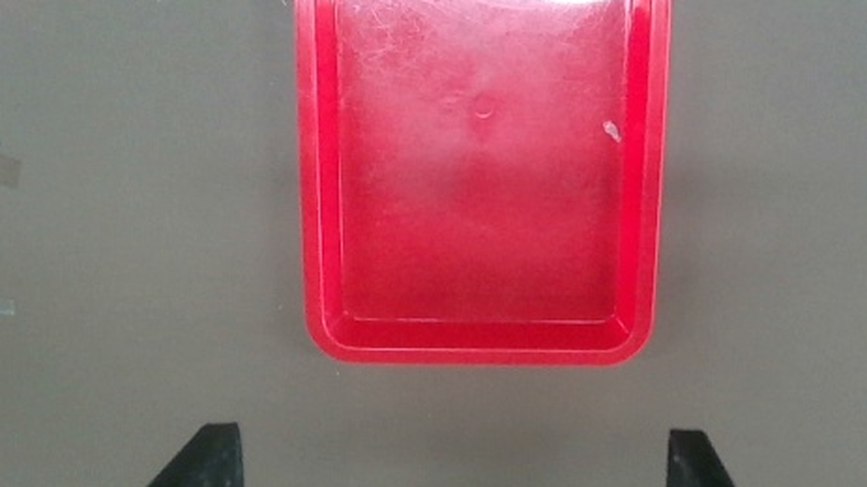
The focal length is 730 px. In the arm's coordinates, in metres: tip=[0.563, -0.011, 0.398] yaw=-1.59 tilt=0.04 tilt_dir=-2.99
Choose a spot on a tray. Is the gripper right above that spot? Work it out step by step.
Tray: pixel (482, 49)
Going straight down, the gripper lands at: (488, 182)
Error right in the picture ~ -0.003 m
Error up in the picture ~ 0.101 m
Picture right, in the arm's axes = (cos(yaw), sin(yaw)) = (cos(-1.59), sin(-1.59)) = (-0.019, -1.000)
Picture up, in the arm's axes = (-sin(yaw), cos(yaw)) = (1.000, -0.019)
Move = error right * picture right + error up * picture up = -0.003 * (-0.019, -1.000) + 0.101 * (1.000, -0.019) = (0.101, 0.001) m
New position = tip + move = (0.563, -0.011) + (0.101, 0.001) = (0.664, -0.010) m
Length of the move = sqrt(0.101**2 + 0.001**2) = 0.101 m
Lined up (within 0.02 m)? 0.101 >= 0.02, so no
